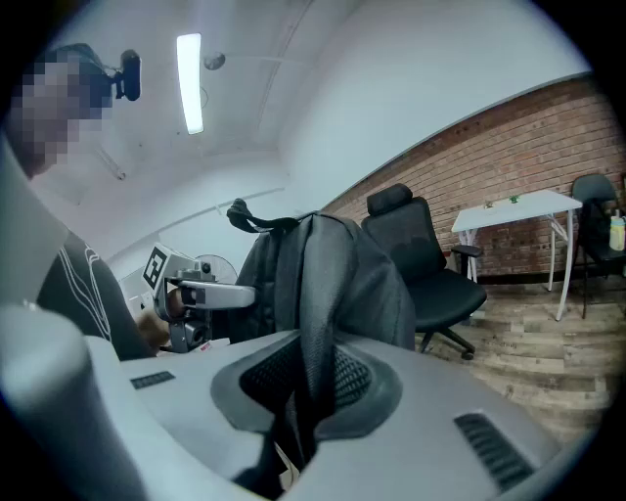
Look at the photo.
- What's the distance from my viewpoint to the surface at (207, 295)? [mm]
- 144 mm
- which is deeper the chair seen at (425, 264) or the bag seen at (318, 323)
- the chair
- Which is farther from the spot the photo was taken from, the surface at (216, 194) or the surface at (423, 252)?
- the surface at (216, 194)
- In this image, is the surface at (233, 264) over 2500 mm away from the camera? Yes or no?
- no
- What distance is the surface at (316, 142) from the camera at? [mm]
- 1754 mm
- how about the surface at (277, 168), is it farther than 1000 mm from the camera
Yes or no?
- yes
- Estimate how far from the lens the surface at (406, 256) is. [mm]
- 940 mm
